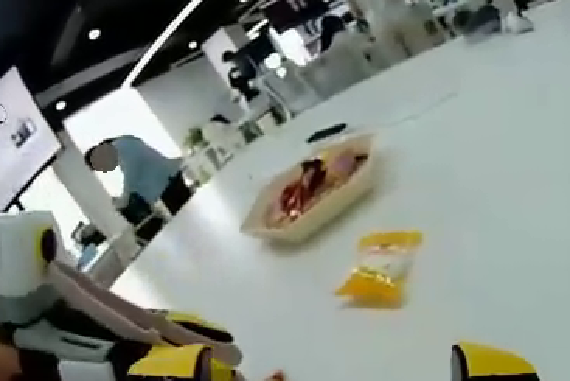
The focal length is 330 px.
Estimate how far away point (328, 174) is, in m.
0.429
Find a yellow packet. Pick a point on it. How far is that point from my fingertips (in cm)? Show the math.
Where the fingertips would meet: pixel (359, 329), depth ~ 12.8 cm
Yellow packet: pixel (376, 280), depth ~ 22.3 cm
Ahead = object depth - fingertip depth = 22.3 - 12.8 = 9.5 cm
Right of the fingertips ~ 2.0 cm
Down from the fingertips ~ 0.4 cm
Total distance = sqrt(ahead**2 + right**2 + down**2) = sqrt(9.5**2 + 2.0**2 + 0.4**2) = 9.7 cm
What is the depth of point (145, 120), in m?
4.784
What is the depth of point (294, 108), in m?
2.535
